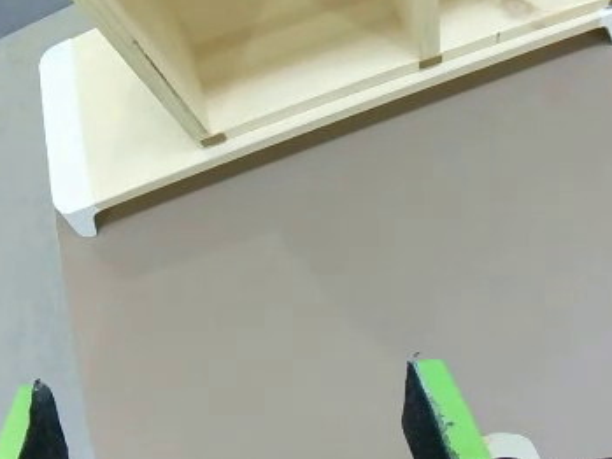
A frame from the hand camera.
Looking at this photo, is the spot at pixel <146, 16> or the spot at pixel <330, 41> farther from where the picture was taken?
the spot at pixel <330, 41>

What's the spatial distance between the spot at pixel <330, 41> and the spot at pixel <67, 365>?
approximately 109.0 centimetres

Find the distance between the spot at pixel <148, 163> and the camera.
approximately 53.4 centimetres

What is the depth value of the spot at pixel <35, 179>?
approximately 149.9 centimetres

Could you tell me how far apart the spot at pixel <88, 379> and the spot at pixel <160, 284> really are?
approximately 11.0 centimetres

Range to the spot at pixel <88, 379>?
approximately 54.1 centimetres

